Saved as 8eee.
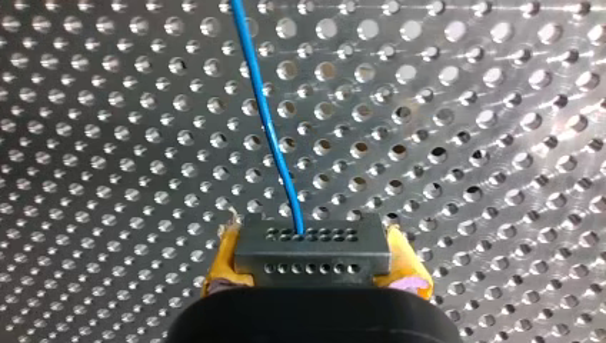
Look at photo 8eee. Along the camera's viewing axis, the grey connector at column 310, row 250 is 11 centimetres out.
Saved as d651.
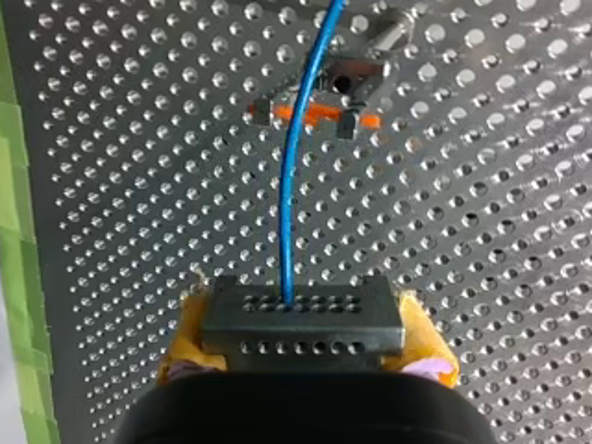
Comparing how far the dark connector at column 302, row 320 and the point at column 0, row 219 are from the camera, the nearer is the dark connector at column 302, row 320.
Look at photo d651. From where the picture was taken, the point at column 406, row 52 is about 30 centimetres away.
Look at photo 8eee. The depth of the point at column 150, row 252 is 29 centimetres.
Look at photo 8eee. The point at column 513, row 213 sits 23 centimetres from the camera.
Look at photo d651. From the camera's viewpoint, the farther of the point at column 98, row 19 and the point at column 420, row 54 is the point at column 98, row 19.
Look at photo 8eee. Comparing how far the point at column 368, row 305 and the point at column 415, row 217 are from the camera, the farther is the point at column 415, row 217.
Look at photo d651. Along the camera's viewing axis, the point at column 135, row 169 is 39 centimetres out.
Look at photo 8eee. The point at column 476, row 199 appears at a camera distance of 23 centimetres.
